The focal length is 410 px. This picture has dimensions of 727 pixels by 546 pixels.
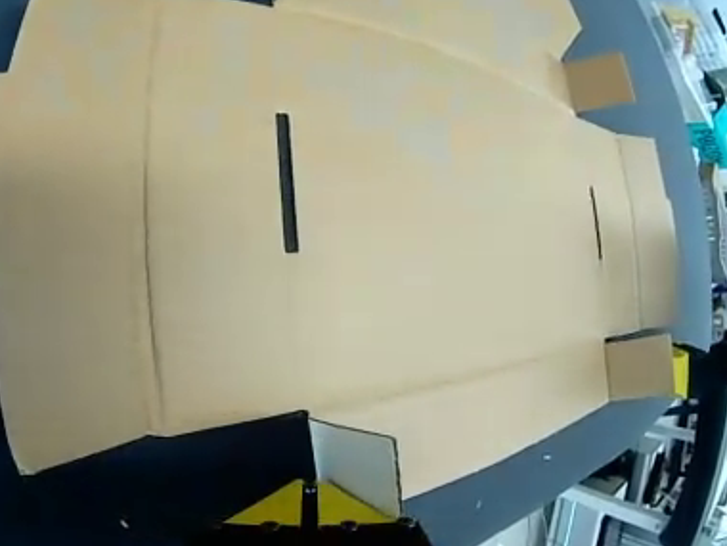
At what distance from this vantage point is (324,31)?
0.128m

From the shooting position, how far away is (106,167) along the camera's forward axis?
0.090 m

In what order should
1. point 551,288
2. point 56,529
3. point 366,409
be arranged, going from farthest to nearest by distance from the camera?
point 551,288 > point 366,409 > point 56,529

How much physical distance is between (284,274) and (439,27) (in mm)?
137

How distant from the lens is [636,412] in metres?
0.250

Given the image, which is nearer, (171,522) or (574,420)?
(171,522)

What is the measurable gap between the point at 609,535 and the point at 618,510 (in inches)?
12.48

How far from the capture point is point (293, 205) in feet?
0.383

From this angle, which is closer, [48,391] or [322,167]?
[48,391]

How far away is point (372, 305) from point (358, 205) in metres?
0.032

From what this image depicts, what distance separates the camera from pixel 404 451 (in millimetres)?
129

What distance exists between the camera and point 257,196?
4.37 inches

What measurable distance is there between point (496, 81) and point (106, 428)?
21.0 centimetres

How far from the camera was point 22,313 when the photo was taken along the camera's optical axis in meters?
0.075

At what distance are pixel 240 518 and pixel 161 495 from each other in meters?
0.032

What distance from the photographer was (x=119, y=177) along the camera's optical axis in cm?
9.2

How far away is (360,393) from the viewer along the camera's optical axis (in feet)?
0.402

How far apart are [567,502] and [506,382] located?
1.623 metres

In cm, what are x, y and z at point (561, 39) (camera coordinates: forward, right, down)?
(22.7, 14.3, -17.0)

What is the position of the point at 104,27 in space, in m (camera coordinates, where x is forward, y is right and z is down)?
(0.089, -0.074, -0.080)

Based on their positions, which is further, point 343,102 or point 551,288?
point 551,288

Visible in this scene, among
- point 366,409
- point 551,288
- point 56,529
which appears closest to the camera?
point 56,529

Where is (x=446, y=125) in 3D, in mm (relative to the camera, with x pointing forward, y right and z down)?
(153, 34, -59)
